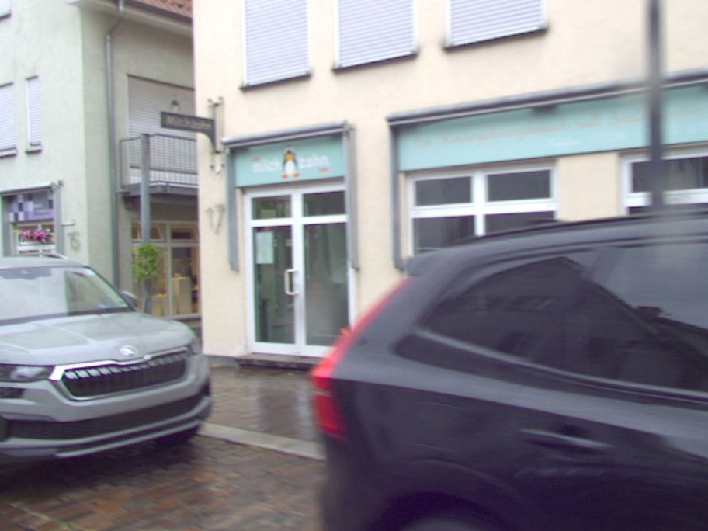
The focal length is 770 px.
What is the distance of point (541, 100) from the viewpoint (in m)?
8.11

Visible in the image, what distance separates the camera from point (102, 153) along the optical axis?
15.0 m

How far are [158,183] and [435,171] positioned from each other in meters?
7.09

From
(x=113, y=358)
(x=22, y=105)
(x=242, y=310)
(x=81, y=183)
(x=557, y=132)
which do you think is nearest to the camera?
(x=113, y=358)

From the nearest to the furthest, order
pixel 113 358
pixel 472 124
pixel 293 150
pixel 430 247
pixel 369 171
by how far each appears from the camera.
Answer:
pixel 430 247 → pixel 113 358 → pixel 472 124 → pixel 369 171 → pixel 293 150

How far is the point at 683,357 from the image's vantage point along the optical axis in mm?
2432

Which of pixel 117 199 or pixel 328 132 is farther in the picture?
pixel 117 199

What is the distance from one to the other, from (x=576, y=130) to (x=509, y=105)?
2.52ft

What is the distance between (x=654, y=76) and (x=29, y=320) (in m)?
4.82

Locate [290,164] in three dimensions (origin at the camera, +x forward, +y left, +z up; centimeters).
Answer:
(1026, 83, 129)

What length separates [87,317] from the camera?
6291 mm

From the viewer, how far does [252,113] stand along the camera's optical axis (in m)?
10.8

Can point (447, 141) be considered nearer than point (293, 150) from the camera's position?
Yes

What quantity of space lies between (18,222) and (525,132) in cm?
1148

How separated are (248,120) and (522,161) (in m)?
4.09

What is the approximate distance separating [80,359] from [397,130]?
16.9 ft

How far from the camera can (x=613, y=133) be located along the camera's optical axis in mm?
7740

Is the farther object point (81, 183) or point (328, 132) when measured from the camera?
point (81, 183)

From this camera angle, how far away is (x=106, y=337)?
5634 millimetres

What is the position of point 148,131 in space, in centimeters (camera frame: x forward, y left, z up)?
(1587, 414, 263)

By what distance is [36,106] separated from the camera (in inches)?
613

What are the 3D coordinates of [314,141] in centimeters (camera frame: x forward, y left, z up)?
(1000, 50, 155)

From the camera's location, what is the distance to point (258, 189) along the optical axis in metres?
10.8
